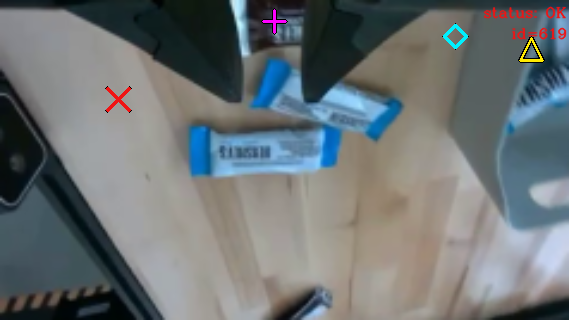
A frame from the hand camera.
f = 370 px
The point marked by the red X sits 0.208 meters from the camera.
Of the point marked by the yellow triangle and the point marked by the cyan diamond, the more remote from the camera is the point marked by the cyan diamond.
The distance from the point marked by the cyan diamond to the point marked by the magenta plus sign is 0.113 meters.
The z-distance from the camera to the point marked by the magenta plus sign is 0.186 meters.
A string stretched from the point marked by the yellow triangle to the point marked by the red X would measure 0.211 meters.
